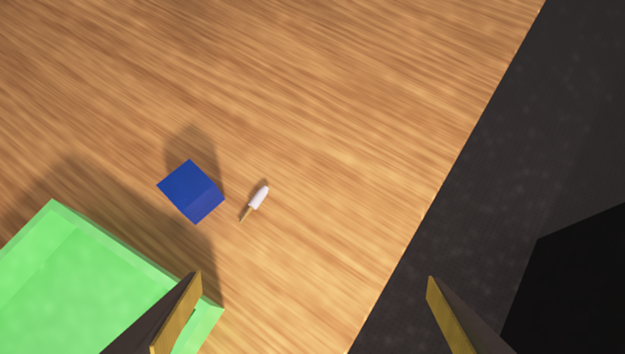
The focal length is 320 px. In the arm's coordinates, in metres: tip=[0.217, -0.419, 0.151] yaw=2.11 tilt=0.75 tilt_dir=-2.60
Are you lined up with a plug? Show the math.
Plug: pixel (255, 203)
Going straight down, the gripper lands at: (314, 308)
Gap right in the image ≈ -0.053 m
Gap up in the image ≈ 0.083 m
Image right, in the arm's axes = (cos(yaw), sin(yaw)) = (cos(2.11), sin(2.11)) = (-0.513, 0.858)
Image up, in the arm's axes = (-sin(yaw), cos(yaw)) = (-0.858, -0.513)
Move = gap right × image right + gap up × image up = -0.053 × (-0.513, 0.858) + 0.083 × (-0.858, -0.513) = (-0.044, -0.088) m
Target = tip + move = (0.217, -0.419) + (-0.044, -0.088) = (0.173, -0.507) m
Distance to move = √((-0.044)² + (-0.088)²) = 0.098 m
Lined up (within 0.02 m)? 0.098 ≥ 0.02, so no
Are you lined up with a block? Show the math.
Block: pixel (191, 191)
Going straight down, the gripper lands at: (314, 308)
Gap right in the image ≈ -0.100 m
Gap up in the image ≈ 0.083 m
Image right, in the arm's axes = (cos(yaw), sin(yaw)) = (cos(2.11), sin(2.11)) = (-0.513, 0.858)
Image up, in the arm's axes = (-sin(yaw), cos(yaw)) = (-0.858, -0.513)
Move = gap right × image right + gap up × image up = -0.100 × (-0.513, 0.858) + 0.083 × (-0.858, -0.513) = (-0.020, -0.128) m
Target = tip + move = (0.217, -0.419) + (-0.020, -0.128) = (0.197, -0.547) m
Distance to move = √((-0.020)² + (-0.128)²) = 0.130 m
Lined up (within 0.02 m)? 0.130 ≥ 0.02, so no
